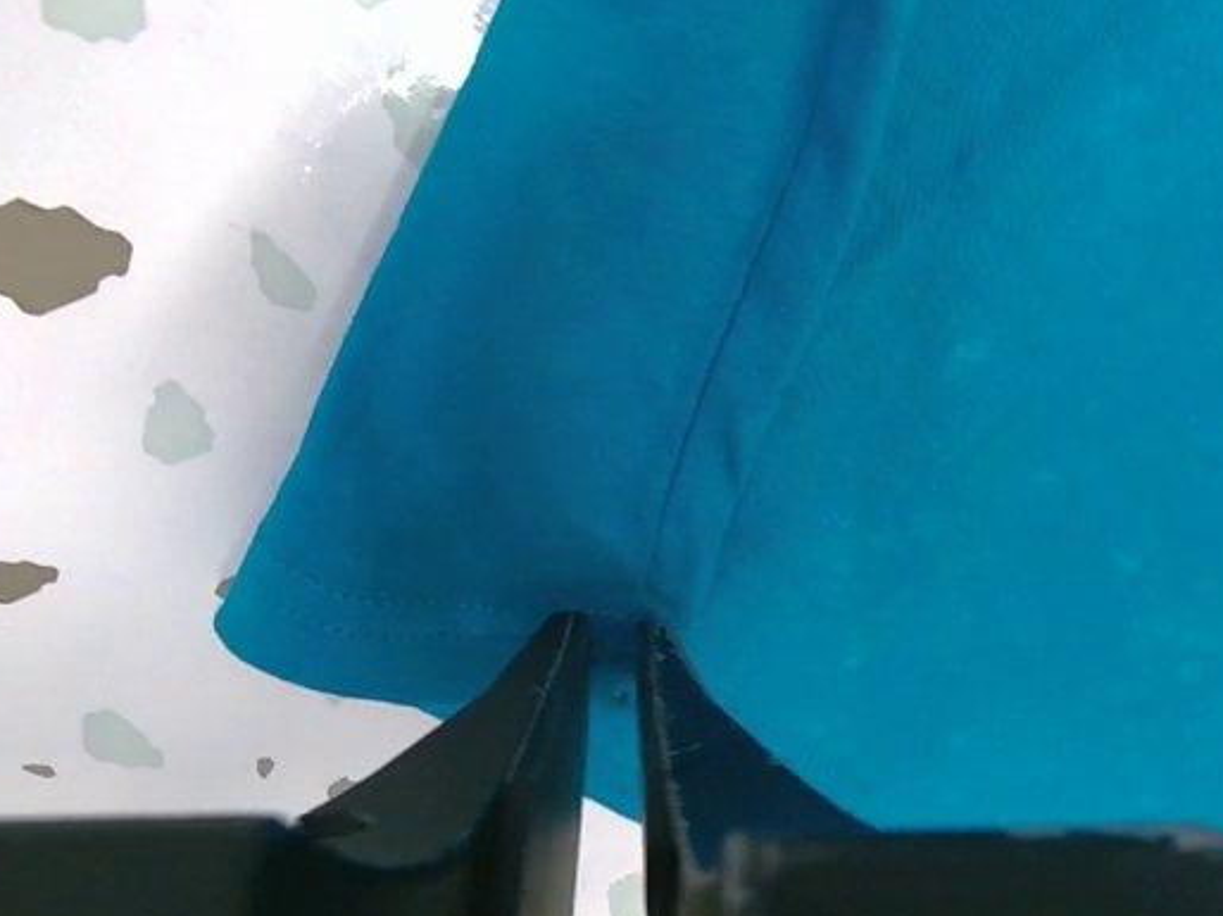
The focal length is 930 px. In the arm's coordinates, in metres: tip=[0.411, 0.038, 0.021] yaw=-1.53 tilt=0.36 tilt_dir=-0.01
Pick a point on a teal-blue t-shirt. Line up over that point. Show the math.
Teal-blue t-shirt: pixel (888, 298)
Where the gripper would land: (612, 606)
Error right in the image ≈ 0.040 m
Error up in the image ≈ 0.051 m
Image right, in the arm's axes = (cos(yaw), sin(yaw)) = (cos(-1.53), sin(-1.53)) = (0.041, -0.999)
Image up, in the arm's axes = (-sin(yaw), cos(yaw)) = (0.999, 0.041)
Move = error right · image right + error up · image up = 0.040 · (0.041, -0.999) + 0.051 · (0.999, 0.041) = (0.053, -0.038) m
Target = tip + move = (0.411, 0.038) + (0.053, -0.038) = (0.464, 0.000) m
Distance to move = √(0.053² + (-0.038)²) = 0.065 m
Lined up before the move (within 0.02 m)? 0.065 ≥ 0.02, so no
